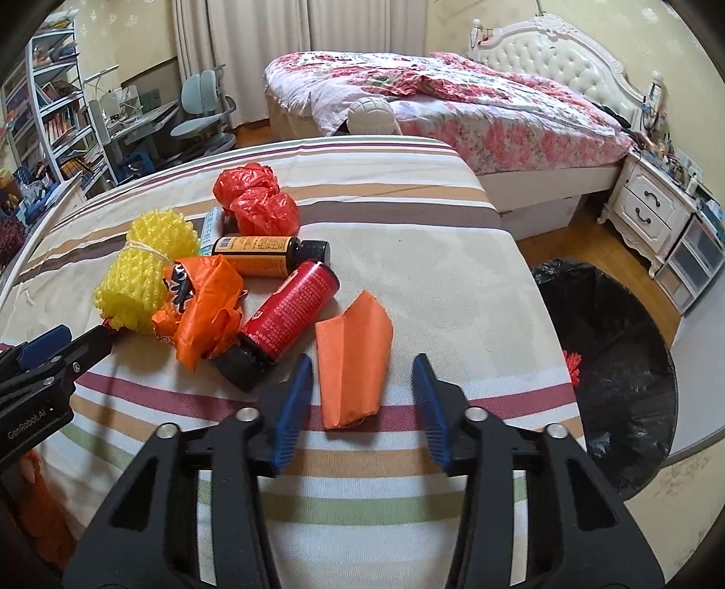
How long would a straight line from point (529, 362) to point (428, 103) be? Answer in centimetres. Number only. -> 61.7
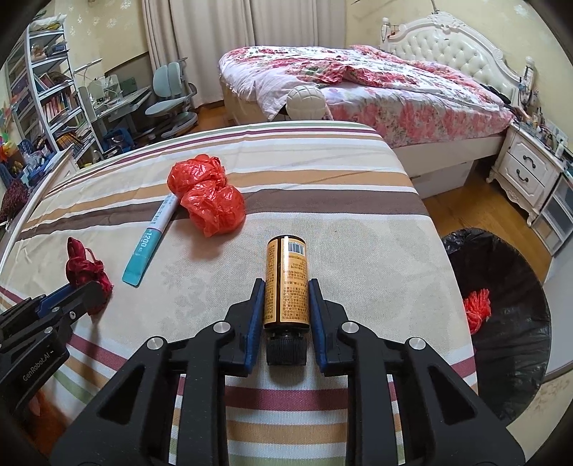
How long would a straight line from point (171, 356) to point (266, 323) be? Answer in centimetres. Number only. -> 4.8
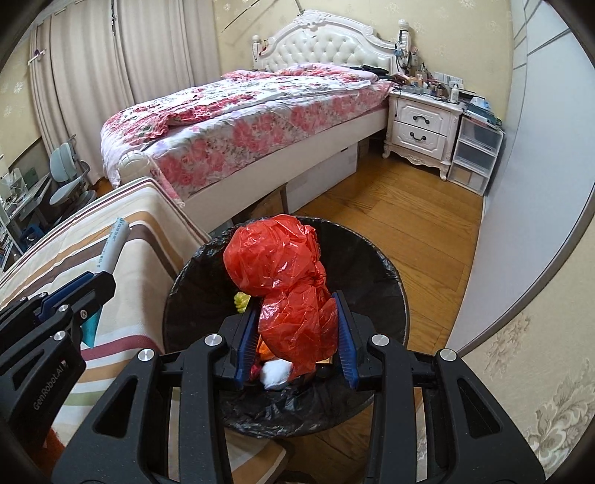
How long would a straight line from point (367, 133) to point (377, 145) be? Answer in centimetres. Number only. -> 45.1
